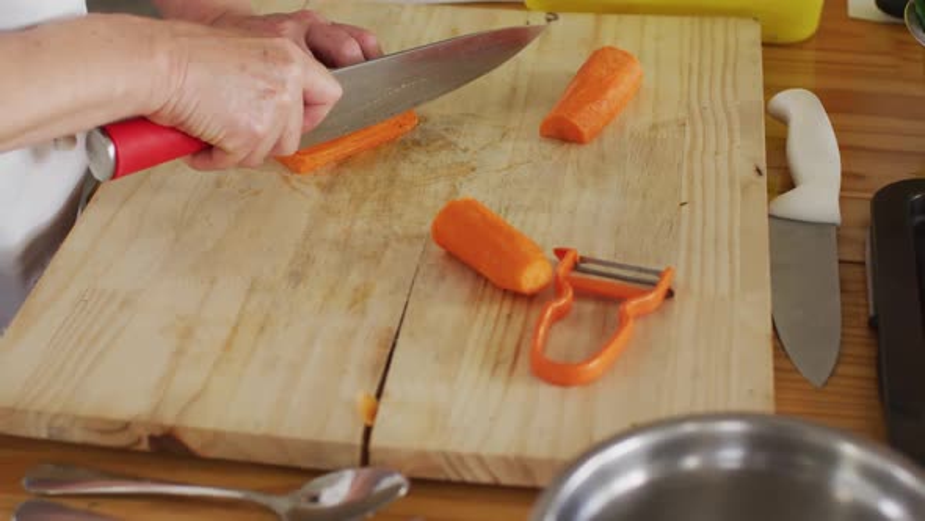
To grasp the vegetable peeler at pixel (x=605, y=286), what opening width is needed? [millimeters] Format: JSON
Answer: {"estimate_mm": 69}
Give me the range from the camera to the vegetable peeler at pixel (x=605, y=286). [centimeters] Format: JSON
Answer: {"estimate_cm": 118.2}
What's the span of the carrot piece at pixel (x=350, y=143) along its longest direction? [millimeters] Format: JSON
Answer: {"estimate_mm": 93}
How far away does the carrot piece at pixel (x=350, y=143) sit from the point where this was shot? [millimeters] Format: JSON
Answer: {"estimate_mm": 1321}
